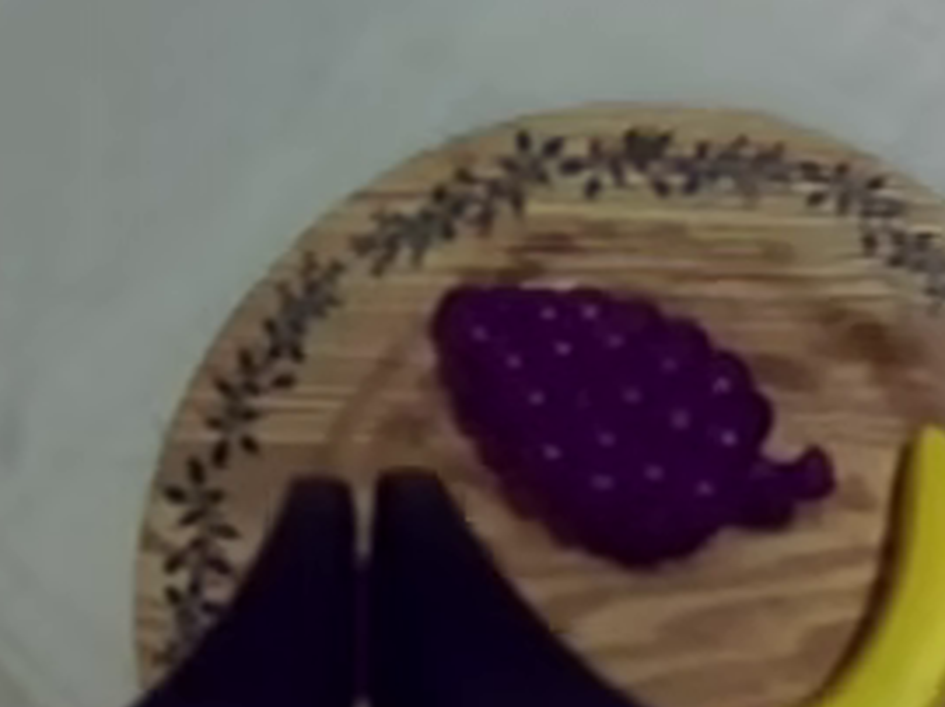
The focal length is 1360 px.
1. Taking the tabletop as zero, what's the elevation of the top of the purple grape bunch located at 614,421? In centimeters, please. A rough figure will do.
about 5 cm
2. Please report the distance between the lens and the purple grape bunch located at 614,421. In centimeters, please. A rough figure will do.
about 39 cm
